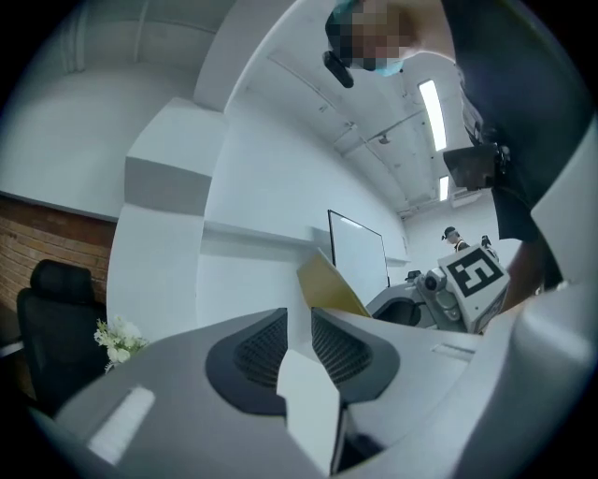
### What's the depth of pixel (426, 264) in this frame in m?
3.65

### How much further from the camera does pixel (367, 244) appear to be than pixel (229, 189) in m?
0.69

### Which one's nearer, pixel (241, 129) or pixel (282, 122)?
pixel (241, 129)

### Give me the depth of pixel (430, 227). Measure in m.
3.71

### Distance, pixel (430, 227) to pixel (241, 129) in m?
5.62

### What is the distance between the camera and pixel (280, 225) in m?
0.94

